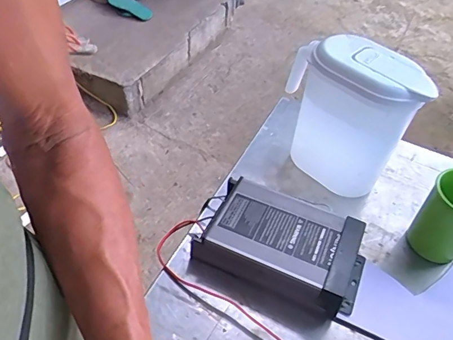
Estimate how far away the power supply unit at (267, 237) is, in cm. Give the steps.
Opposite edges: (192, 237), (354, 297)
Real size ≈ 20.4 cm
Size in pixels = √((354 - 192)² + (297 - 237)²) = 173 px
Focal length ≈ 420 px
Depth = focal length · real size / size in pixels = 420 · 20.4 / 173 = 49.5 cm
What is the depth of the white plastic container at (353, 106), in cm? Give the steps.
Opposite edges: (393, 50), (305, 173)
Real size ≈ 19.8 cm
Size in pixels = √((393 - 305)² + (173 - 50)²) = 151 px
Depth = focal length · real size / size in pixels = 420 · 19.8 / 151 = 55.1 cm
